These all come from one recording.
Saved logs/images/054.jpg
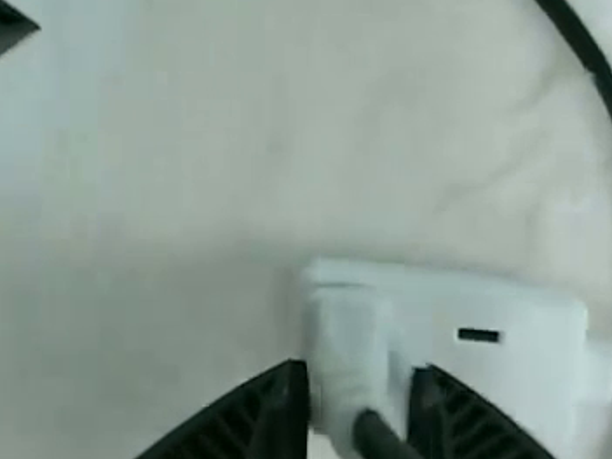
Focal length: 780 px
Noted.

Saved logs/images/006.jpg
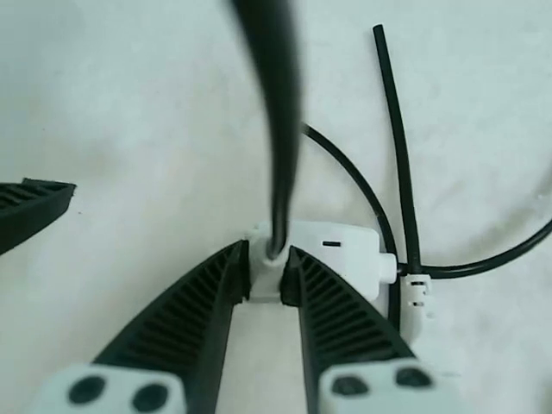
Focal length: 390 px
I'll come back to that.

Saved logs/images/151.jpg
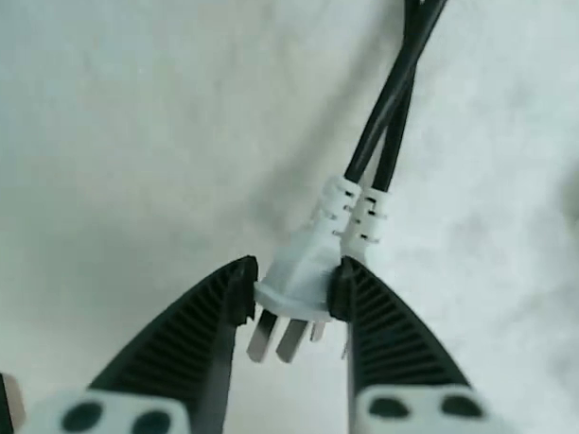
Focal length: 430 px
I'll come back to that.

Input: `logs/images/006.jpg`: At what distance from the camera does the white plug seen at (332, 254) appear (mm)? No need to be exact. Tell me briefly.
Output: Close to 159 millimeters.
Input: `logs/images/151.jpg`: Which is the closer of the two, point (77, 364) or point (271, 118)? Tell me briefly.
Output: Should be point (271, 118).
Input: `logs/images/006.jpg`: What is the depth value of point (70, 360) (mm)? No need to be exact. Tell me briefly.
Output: Close to 156 millimeters.
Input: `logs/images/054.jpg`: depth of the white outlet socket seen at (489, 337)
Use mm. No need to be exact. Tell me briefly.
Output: Estimated at 137 millimeters.
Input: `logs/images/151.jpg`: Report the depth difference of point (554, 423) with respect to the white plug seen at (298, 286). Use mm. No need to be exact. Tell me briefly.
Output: by 41 millimeters
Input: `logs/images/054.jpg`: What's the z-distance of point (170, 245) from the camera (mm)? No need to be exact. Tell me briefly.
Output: 146 millimeters, roughly.
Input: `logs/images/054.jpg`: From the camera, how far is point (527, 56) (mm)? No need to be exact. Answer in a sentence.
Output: That's 140 millimeters.
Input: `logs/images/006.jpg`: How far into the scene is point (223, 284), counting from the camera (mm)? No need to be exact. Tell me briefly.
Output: Looks like 111 millimeters.
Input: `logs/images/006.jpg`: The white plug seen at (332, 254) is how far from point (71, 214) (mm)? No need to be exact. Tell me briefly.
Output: Approximately 120 millimeters.
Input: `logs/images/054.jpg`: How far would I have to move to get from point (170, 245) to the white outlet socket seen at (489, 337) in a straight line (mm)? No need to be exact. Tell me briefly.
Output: Somewhere around 60 millimeters.
